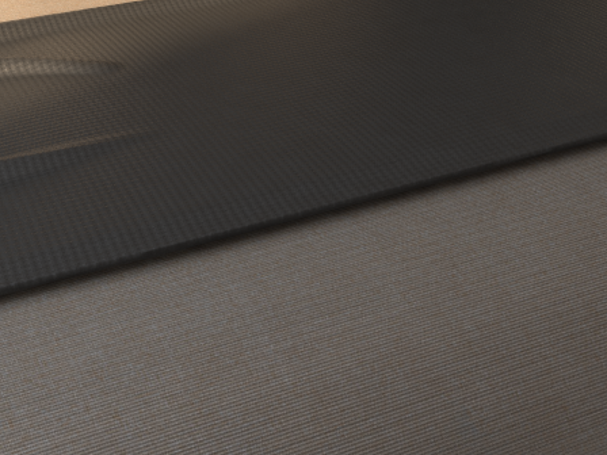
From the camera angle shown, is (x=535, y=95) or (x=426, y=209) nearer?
(x=426, y=209)

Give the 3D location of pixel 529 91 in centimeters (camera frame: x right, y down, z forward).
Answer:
(26, -16, 135)

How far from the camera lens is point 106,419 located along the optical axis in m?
0.96

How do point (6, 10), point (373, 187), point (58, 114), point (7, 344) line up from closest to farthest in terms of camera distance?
point (7, 344) < point (373, 187) < point (58, 114) < point (6, 10)

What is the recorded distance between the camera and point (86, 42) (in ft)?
4.95

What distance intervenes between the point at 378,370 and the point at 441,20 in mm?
672

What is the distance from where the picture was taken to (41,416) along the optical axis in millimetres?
958

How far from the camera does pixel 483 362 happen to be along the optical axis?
3.46 feet

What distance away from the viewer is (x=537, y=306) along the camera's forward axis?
1.10 meters

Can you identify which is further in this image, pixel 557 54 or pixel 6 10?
pixel 6 10

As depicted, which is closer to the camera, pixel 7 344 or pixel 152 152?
pixel 7 344

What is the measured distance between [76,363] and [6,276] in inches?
4.6

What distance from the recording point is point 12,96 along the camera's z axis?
1.37 metres

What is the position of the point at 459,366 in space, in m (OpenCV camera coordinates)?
(0.14, 0.12, 1.05)

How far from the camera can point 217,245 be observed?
1.12 m

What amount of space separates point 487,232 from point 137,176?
35 centimetres

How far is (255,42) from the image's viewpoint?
58.9 inches

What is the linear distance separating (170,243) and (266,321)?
0.41 ft

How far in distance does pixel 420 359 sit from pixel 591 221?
26 centimetres

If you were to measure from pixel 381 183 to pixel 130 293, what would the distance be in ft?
0.91

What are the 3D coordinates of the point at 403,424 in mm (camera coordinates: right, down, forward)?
(83, 164, 1011)

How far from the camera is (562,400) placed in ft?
3.49

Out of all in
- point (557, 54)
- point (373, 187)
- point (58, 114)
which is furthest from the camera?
point (557, 54)
